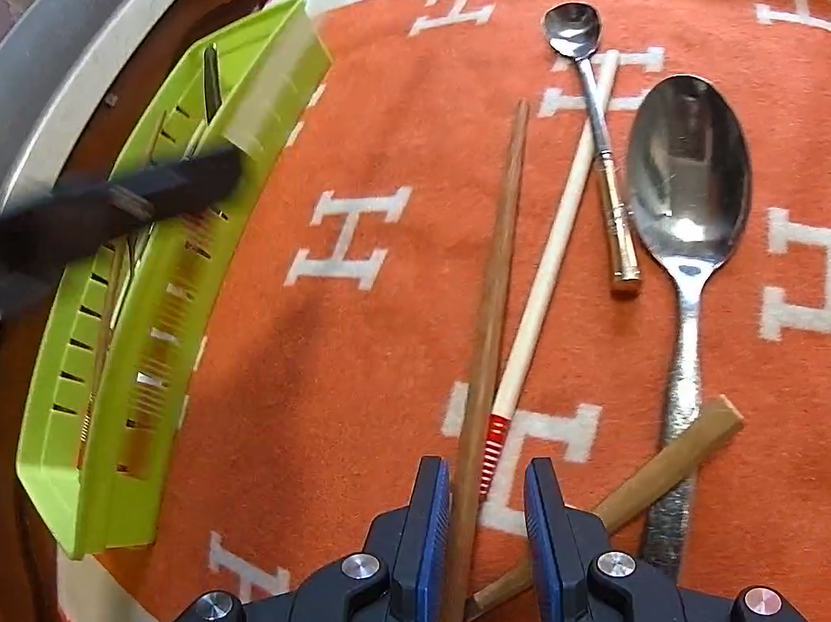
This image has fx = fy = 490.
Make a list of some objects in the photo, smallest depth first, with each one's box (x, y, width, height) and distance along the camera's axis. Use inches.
green plastic basket: [17, 1, 313, 557]; 6.2 in
large metal spoon: [542, 2, 98, 293]; 6.7 in

